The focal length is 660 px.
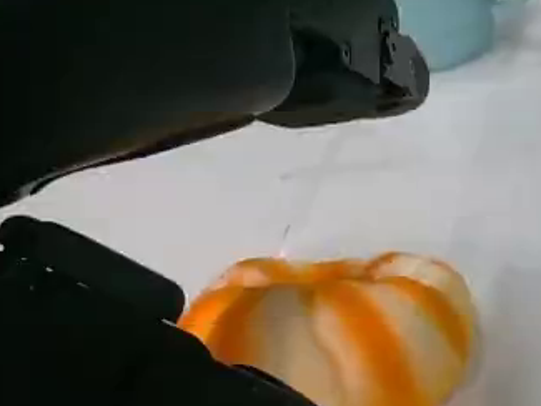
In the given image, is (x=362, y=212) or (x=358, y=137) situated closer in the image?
(x=362, y=212)

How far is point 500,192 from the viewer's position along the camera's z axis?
0.951 ft

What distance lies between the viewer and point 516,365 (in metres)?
0.207

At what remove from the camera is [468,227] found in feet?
0.909

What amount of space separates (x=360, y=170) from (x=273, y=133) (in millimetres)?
93

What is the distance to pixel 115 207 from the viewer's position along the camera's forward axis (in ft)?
1.367

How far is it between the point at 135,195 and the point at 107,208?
19 mm

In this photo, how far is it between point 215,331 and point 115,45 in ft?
0.436

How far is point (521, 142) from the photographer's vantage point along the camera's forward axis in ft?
1.043

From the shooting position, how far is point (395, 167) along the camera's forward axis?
0.340m

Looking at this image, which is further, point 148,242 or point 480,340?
point 148,242

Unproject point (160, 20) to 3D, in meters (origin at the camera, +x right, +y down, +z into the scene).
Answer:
(-0.012, -0.019, 0.073)

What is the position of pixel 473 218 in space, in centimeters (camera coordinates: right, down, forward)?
(8.8, 0.7, 28.2)

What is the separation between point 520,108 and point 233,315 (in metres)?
0.223

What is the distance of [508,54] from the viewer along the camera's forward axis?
403 mm

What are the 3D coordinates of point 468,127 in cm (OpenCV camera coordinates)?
(10.5, -4.0, 34.8)

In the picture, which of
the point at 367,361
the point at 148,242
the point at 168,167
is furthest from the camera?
the point at 168,167

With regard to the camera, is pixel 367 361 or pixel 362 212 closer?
pixel 367 361

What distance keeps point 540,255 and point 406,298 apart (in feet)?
0.270

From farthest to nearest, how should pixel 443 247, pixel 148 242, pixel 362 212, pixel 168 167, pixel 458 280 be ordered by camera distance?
1. pixel 168 167
2. pixel 148 242
3. pixel 362 212
4. pixel 443 247
5. pixel 458 280

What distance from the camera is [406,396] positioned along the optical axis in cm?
18.6

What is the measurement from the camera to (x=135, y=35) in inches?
2.79

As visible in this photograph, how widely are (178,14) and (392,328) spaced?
0.134m
